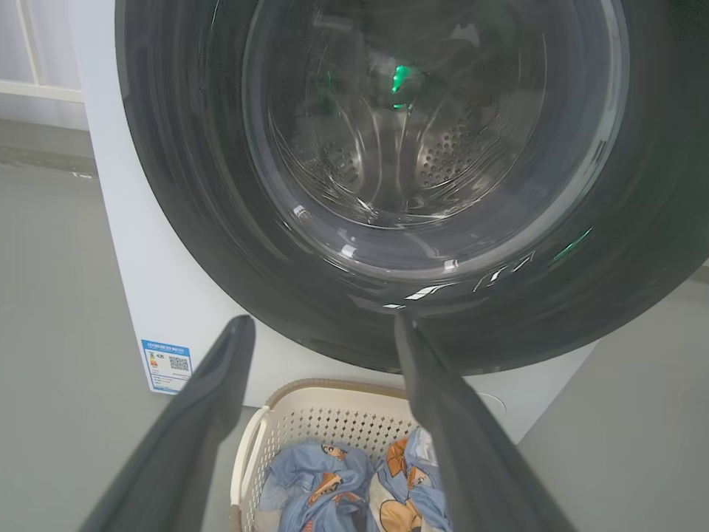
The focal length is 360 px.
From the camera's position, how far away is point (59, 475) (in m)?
0.438

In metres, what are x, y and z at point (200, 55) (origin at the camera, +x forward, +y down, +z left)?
(0.291, -0.170, 0.124)

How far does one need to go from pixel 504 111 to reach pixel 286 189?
0.224 m

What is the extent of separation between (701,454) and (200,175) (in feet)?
3.114

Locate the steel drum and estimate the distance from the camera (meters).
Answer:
[379, 162], 0.391 meters

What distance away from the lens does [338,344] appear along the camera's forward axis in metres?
0.422

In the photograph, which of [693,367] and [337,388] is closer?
[337,388]

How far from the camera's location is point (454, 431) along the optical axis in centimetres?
6.9

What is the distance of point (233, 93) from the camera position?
32.2 centimetres

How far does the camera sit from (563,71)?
319mm

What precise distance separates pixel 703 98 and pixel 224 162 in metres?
0.390

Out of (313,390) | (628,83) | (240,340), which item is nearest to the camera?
(240,340)

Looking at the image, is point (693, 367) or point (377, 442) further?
point (693, 367)

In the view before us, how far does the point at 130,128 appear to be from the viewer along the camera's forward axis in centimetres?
30.8

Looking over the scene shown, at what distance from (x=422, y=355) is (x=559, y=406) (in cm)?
75.1

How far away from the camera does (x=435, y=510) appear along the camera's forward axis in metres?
0.387

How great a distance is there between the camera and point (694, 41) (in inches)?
10.30

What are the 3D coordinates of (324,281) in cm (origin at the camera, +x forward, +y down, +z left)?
(40.1, 1.7, 3.3)
